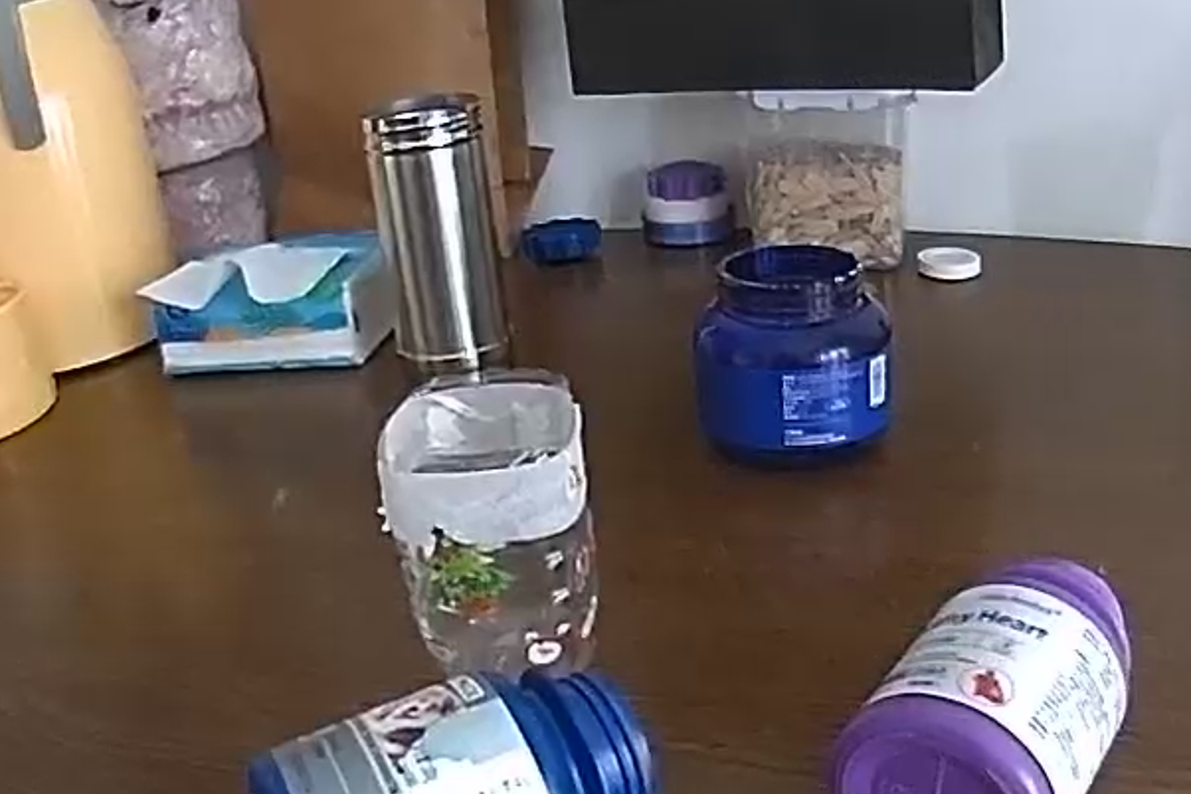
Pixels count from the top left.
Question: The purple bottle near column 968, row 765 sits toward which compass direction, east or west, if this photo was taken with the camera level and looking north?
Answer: east

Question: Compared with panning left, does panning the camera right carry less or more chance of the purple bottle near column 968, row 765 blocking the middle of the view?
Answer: more

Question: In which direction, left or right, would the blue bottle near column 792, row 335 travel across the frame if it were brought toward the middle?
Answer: left

